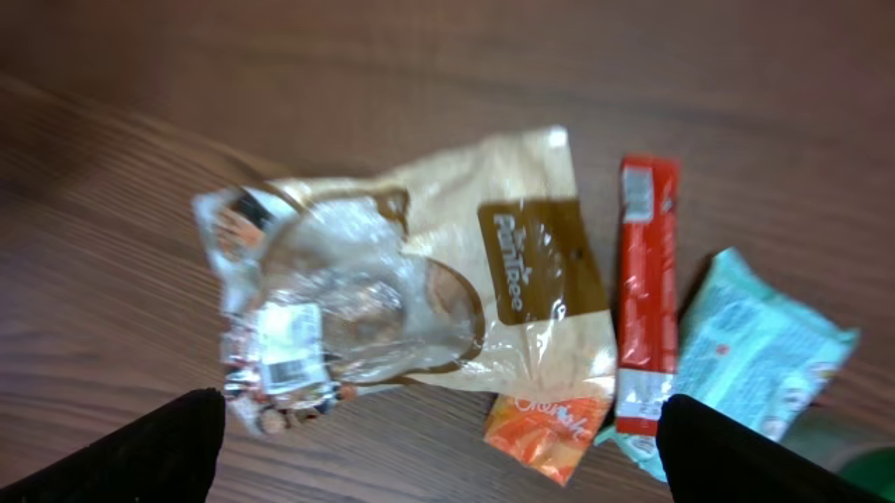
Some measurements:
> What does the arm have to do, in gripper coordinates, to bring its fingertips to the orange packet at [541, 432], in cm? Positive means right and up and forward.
(5.3, -12.3, 11.3)
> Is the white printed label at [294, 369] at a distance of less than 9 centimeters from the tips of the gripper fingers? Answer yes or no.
No.
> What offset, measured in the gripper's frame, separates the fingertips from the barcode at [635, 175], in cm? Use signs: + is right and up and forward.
(11.1, 0.1, 18.8)
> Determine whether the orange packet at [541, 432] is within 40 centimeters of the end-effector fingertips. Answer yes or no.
Yes.
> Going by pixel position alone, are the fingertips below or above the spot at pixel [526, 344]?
Below.
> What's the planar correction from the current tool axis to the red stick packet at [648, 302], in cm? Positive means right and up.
(11.0, -5.7)
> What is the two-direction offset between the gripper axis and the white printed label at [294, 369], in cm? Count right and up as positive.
(-8.5, -9.7)
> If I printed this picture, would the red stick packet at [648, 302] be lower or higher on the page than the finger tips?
Higher.
